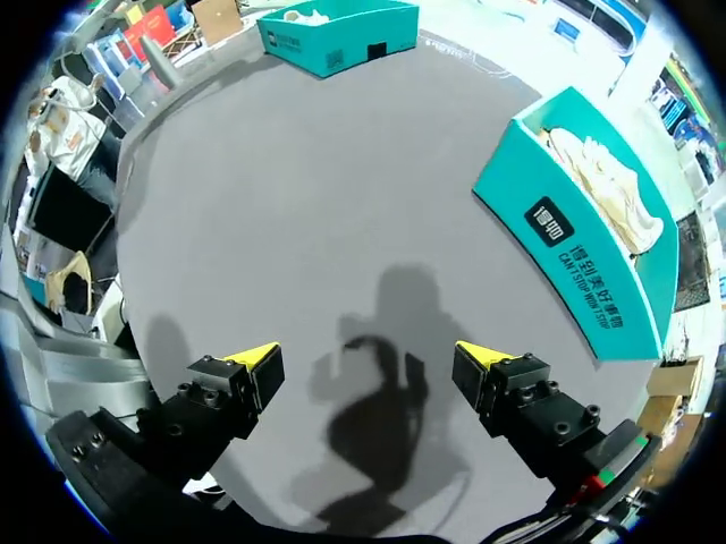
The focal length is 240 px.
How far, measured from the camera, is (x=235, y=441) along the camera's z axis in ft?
0.759

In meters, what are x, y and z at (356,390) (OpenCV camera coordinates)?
(-0.014, 0.153, 0.254)

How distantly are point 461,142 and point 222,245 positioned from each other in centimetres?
41.0

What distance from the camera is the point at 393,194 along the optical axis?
0.319 m

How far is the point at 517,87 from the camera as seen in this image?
39.8 cm

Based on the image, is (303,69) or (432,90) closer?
(432,90)

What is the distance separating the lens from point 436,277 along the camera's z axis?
286 millimetres

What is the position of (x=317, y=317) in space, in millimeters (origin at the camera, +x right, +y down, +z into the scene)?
(-62, 69, 280)

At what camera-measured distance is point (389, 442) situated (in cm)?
23.3

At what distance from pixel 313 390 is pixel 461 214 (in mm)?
296

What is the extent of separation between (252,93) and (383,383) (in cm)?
63.8

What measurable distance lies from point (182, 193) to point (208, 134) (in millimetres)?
156

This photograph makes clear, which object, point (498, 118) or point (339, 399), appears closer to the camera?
point (339, 399)

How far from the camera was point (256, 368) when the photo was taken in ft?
0.274

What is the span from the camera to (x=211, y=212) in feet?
1.082

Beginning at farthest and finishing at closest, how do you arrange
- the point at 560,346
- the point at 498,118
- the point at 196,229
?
the point at 498,118, the point at 196,229, the point at 560,346

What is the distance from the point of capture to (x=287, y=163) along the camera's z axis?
0.345m

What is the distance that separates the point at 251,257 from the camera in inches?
12.00

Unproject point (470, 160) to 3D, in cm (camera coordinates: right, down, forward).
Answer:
(16.0, -15.8, 33.2)

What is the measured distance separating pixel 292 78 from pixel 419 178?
410mm

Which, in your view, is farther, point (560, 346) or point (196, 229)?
point (196, 229)

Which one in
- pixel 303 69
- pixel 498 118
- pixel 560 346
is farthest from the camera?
pixel 303 69

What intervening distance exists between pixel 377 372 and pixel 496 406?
8.29 inches
